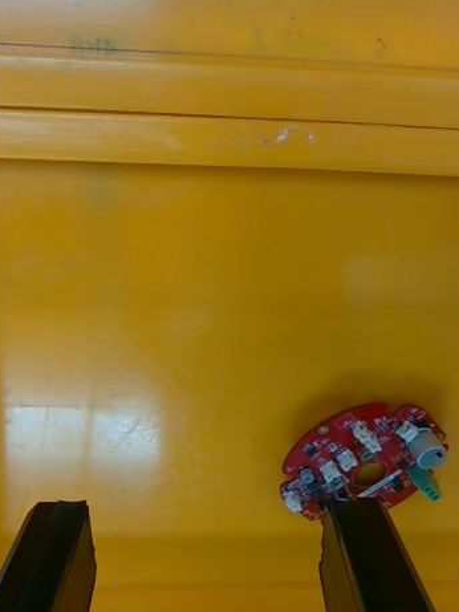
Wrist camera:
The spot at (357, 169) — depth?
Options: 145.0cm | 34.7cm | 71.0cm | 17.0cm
17.0cm
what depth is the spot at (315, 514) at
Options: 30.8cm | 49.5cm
30.8cm
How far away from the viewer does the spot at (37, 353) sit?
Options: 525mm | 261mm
261mm
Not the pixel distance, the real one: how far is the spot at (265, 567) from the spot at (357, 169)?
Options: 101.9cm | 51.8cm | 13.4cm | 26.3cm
26.3cm
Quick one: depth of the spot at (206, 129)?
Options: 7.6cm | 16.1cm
16.1cm
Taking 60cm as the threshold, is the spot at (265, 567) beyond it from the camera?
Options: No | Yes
No
